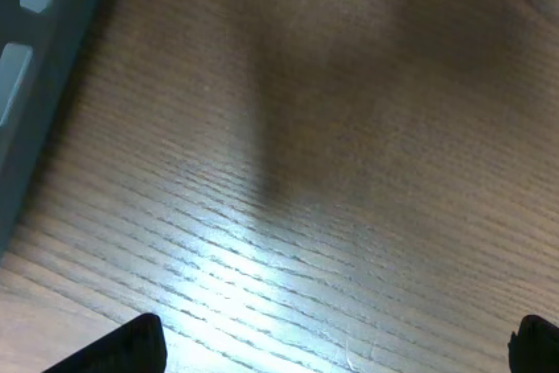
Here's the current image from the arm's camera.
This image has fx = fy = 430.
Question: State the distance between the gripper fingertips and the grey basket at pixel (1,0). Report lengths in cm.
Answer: 12.2 centimeters.

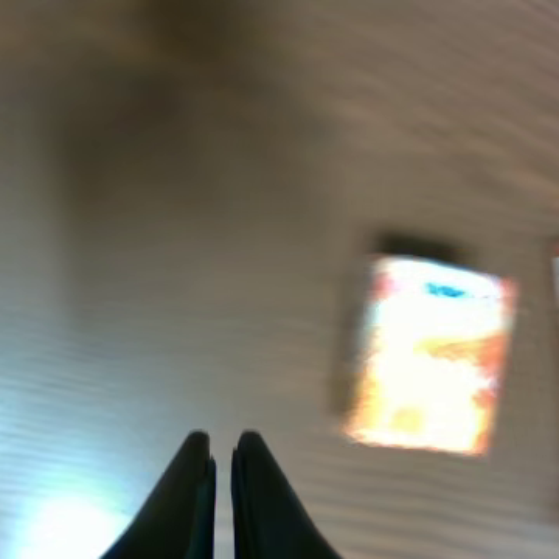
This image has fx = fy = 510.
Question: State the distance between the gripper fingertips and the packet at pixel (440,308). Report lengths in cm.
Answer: 14.4 centimeters.

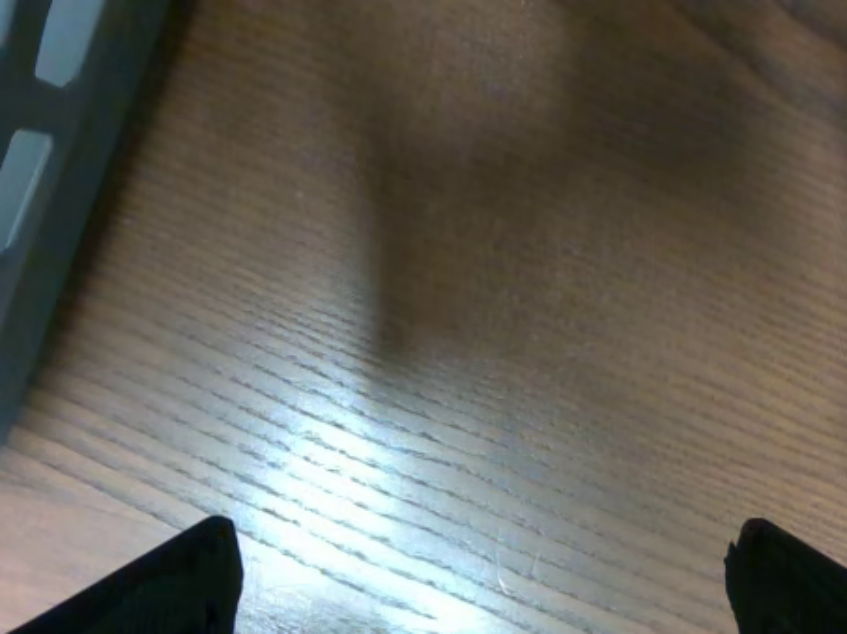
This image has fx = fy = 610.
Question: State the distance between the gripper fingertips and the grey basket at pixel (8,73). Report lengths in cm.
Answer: 12.2 centimeters.

